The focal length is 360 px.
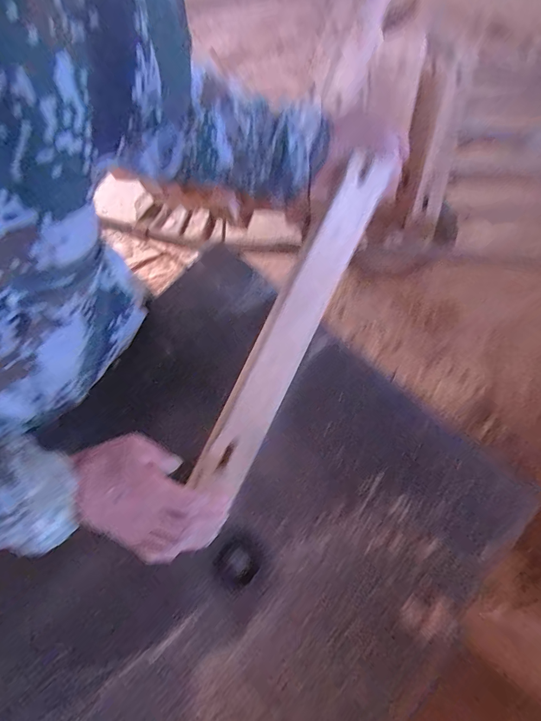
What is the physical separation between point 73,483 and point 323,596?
312 mm

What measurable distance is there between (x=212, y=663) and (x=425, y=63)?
4.383 feet

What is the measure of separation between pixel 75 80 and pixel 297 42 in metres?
0.81

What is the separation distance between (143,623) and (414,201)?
90.7cm

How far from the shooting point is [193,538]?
1.176 ft

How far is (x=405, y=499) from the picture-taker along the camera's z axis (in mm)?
451

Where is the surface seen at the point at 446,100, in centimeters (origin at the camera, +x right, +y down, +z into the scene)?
(43.0, -63.7, 87.6)

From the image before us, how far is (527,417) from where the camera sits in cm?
128.3

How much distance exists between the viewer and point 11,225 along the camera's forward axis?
8.73 inches

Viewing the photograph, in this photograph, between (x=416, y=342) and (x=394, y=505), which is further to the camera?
(x=416, y=342)

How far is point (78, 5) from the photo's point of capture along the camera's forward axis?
187mm

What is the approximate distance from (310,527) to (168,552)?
0.18 metres

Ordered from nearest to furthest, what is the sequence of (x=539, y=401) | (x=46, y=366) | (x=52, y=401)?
1. (x=46, y=366)
2. (x=52, y=401)
3. (x=539, y=401)

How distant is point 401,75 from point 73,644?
130.8cm

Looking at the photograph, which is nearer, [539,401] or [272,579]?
[272,579]

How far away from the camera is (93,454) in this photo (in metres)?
0.34

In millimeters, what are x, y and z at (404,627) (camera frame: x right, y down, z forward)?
(154, 306, 410)

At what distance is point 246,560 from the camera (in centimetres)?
44.0

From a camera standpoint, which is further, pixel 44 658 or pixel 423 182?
pixel 423 182

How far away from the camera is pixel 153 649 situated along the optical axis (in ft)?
1.36

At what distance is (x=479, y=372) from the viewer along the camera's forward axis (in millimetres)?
1386

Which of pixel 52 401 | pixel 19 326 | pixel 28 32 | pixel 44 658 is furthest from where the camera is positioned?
pixel 44 658

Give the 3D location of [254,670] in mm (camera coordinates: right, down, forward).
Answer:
(-18, 355, 410)
